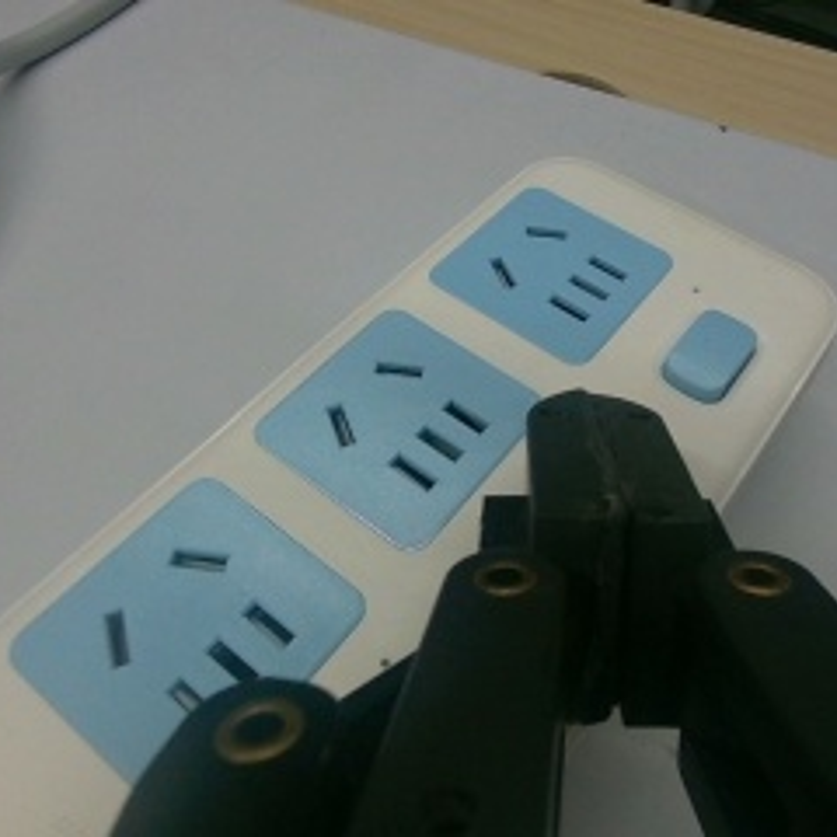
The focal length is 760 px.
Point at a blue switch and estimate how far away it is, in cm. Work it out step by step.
Location: (706, 357)
Opposite edges: (680, 336), (738, 375)
Size in the image = sqrt((738 - 680)**2 + (375 - 336)**2) = 70 px
Real size ~ 1.2 cm
Depth = focal length * real size / size in the image = 760 * 1.2 / 70 = 13.0 cm
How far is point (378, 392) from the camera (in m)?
0.123
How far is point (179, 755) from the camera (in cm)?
5.5
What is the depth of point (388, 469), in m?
0.115
